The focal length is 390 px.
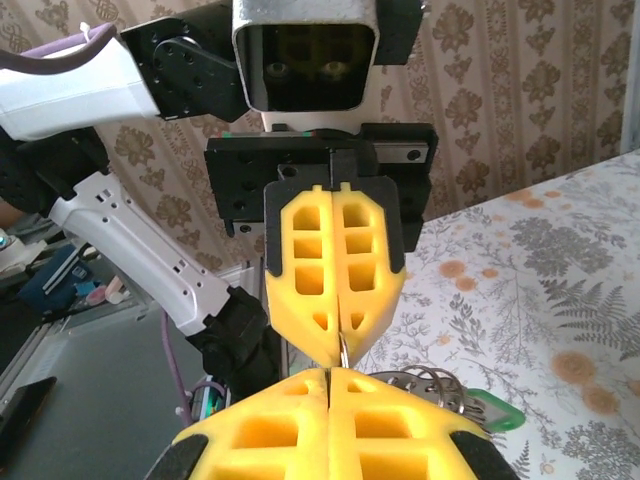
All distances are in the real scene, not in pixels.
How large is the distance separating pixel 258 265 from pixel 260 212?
0.608m

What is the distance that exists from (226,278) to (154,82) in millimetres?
568

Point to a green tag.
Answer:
(500, 415)

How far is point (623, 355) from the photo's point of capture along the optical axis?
1.340ft

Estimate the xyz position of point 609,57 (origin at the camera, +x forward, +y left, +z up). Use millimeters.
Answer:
(677, -502, 319)

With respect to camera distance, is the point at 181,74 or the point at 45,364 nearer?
the point at 181,74

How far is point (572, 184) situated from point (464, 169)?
0.605ft

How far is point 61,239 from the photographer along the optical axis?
120.3cm

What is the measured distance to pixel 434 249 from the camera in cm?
65.0

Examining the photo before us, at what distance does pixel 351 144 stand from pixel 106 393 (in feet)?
2.121

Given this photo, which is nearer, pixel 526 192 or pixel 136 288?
pixel 526 192

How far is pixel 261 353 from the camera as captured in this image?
0.486 metres

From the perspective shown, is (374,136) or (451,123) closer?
(374,136)

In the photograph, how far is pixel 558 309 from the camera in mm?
479

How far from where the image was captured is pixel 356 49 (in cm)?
11.9

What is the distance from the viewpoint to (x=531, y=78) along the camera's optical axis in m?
0.681

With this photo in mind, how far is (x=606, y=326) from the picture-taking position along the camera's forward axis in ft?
1.444

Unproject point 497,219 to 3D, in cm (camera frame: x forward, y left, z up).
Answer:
(66.0, -29.6, 3.4)
